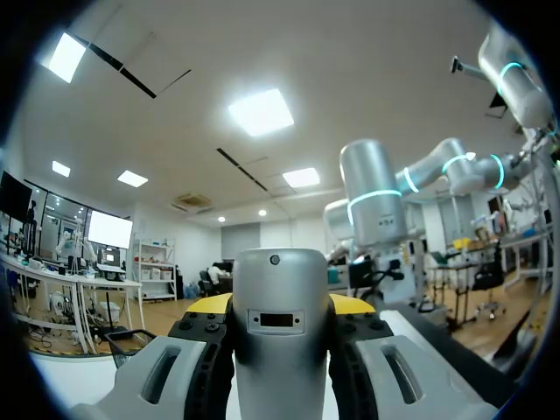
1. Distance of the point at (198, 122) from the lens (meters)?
Roughly 1.936 m from the viewpoint.
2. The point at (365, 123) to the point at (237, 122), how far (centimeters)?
My estimate is 167.9 cm.
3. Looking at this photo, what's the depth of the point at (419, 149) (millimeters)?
It's roughly 2460 mm from the lens.
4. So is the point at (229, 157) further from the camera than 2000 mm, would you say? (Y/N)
Y
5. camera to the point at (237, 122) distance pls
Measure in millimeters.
I'd say 2052 mm.
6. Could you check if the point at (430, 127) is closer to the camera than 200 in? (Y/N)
Y
